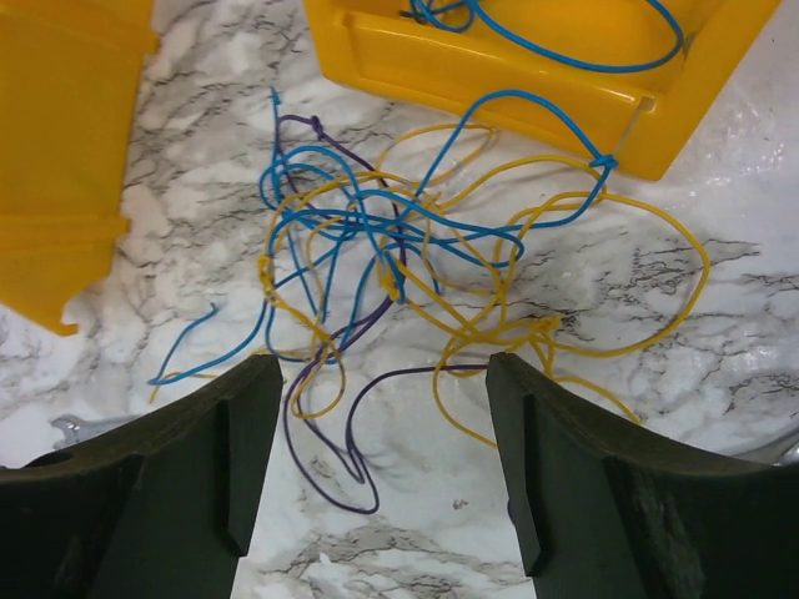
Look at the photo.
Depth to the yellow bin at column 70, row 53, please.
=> About 0.193 m from the camera.
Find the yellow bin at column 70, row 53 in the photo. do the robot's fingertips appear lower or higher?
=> The robot's fingertips are lower in the photo.
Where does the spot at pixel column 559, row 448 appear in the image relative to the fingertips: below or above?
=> In the image, the spot at pixel column 559, row 448 is below the fingertips.
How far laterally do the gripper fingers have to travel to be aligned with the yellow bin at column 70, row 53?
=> 0.125 m to the left to line up with the yellow bin at column 70, row 53.
